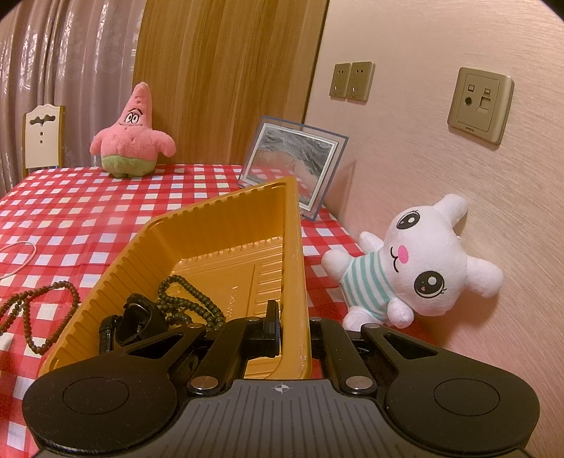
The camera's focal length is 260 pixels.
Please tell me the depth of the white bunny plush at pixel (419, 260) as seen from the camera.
22.2 centimetres
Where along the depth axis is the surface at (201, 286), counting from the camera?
26.7 centimetres
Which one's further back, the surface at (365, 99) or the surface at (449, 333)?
the surface at (365, 99)
